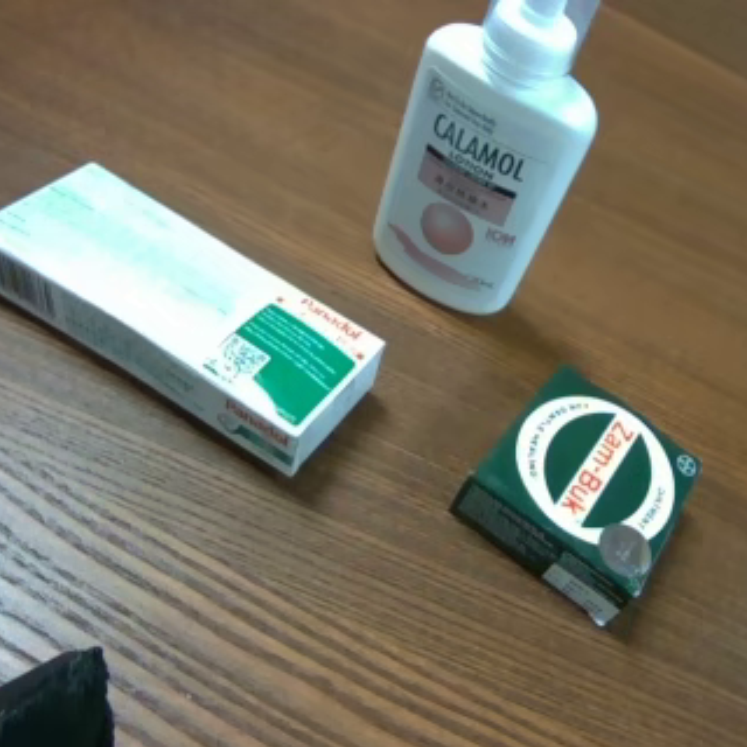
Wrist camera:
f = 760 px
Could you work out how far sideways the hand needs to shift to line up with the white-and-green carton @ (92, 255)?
12 centimetres to the left
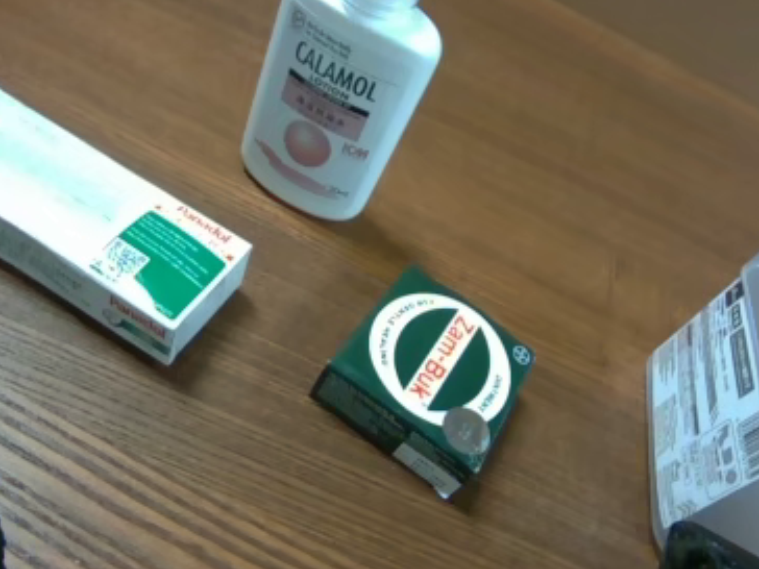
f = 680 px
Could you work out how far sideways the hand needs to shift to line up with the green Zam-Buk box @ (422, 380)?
3 centimetres to the right
